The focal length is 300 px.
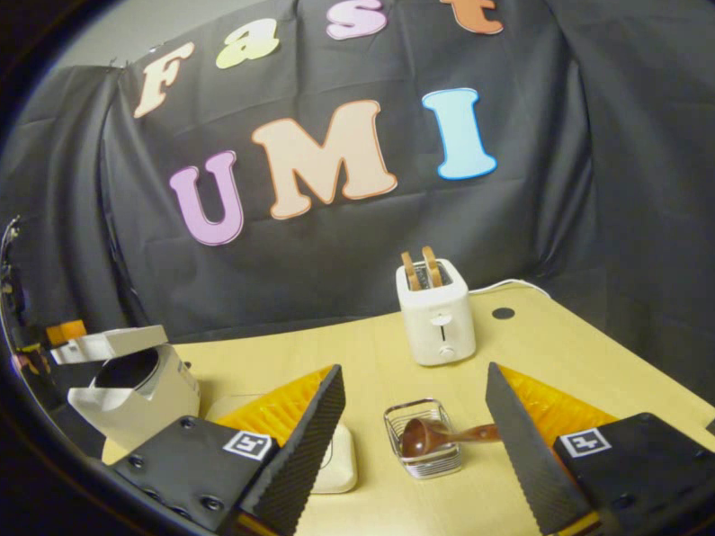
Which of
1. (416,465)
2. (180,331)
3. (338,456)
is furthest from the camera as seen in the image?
(180,331)

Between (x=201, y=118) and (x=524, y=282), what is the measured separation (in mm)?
1047

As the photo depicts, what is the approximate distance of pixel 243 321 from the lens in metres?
0.853

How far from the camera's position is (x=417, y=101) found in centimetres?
65.0

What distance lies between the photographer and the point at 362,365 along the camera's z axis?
547 mm

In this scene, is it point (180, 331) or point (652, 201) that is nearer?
point (652, 201)

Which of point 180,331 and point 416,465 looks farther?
point 180,331

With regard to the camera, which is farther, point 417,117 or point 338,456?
point 417,117

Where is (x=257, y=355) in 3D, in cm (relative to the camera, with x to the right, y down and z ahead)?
(-25.6, 24.4, 65.6)

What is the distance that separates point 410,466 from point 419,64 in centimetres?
99.5

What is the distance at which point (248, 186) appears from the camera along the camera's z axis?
2.403ft

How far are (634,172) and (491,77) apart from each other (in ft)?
1.717

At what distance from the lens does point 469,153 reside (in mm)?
666

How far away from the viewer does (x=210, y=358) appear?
67.3cm

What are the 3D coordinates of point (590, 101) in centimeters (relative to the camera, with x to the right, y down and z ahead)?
(66.9, -58.0, 50.1)

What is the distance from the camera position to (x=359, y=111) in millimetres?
670

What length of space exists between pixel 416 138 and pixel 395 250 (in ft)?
1.151

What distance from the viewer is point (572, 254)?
2.201 feet

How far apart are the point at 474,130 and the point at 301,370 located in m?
0.801

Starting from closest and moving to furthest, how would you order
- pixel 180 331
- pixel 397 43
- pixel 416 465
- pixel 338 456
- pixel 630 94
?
pixel 416 465, pixel 338 456, pixel 630 94, pixel 397 43, pixel 180 331

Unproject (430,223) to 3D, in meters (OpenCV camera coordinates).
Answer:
(0.191, -0.134, 0.730)

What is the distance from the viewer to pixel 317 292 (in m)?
0.821

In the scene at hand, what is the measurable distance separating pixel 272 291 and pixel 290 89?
2.182ft
